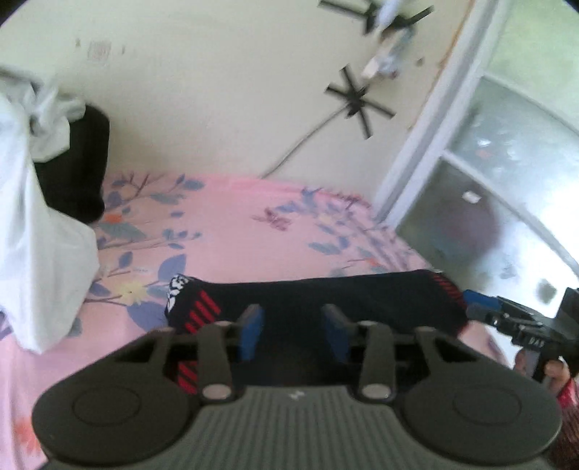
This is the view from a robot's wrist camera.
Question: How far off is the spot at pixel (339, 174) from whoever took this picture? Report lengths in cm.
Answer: The depth is 65.7 cm.

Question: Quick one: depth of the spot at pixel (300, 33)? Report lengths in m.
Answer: About 0.368 m from the camera.

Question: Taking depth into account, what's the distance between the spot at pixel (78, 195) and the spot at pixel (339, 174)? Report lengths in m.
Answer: Looks like 0.569 m.

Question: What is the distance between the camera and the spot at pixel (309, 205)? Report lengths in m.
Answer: About 0.584 m.

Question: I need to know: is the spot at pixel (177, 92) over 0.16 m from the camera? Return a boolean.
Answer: True

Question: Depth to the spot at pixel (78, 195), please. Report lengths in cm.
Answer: About 24.0 cm.

